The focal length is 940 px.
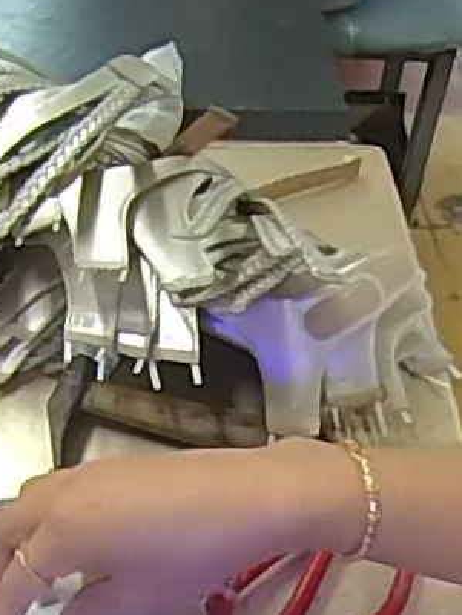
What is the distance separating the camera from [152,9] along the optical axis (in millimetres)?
800

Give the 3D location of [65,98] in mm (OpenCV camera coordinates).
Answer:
(-94, -118, 528)

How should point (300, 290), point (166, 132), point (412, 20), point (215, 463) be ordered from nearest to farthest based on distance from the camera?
point (215, 463), point (300, 290), point (166, 132), point (412, 20)

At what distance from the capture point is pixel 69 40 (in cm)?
76.0

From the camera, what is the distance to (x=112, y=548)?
13.83 inches

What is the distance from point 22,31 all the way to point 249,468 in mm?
528

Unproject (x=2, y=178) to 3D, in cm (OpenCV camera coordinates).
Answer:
(-12.0, -6.8, 48.7)

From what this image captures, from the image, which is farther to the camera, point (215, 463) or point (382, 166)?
point (382, 166)

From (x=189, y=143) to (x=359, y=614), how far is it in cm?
26.2

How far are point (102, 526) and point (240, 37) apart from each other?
554 millimetres

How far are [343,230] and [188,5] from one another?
0.281 metres

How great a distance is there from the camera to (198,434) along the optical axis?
1.593 ft

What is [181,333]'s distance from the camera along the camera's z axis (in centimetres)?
47.6

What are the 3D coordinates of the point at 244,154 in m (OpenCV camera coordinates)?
(0.009, -0.114, 0.704)

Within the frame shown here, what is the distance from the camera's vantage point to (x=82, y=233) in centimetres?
47.2

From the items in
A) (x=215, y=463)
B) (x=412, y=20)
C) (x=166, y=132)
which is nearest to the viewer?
(x=215, y=463)

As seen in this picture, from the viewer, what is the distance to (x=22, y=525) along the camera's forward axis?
15.06 inches

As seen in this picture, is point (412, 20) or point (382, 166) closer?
point (382, 166)

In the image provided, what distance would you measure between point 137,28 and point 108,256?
381mm

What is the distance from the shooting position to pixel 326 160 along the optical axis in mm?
693

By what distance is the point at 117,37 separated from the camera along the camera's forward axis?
77.1 centimetres

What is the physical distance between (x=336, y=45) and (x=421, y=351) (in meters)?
0.781

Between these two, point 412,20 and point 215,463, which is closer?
point 215,463
